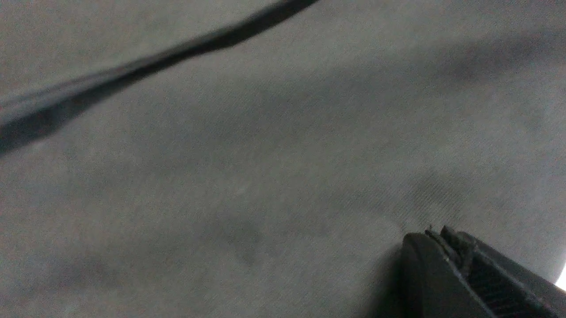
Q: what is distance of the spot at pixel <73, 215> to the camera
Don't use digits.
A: six inches
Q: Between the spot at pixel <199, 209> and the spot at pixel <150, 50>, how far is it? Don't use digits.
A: three inches
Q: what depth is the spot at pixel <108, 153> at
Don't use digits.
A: six inches
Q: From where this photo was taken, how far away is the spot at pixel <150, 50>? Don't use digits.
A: six inches
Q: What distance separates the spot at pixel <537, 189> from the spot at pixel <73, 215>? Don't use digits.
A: seven inches
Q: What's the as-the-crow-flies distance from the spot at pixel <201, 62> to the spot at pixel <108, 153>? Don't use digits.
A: two inches
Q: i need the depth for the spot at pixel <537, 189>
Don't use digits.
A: six inches
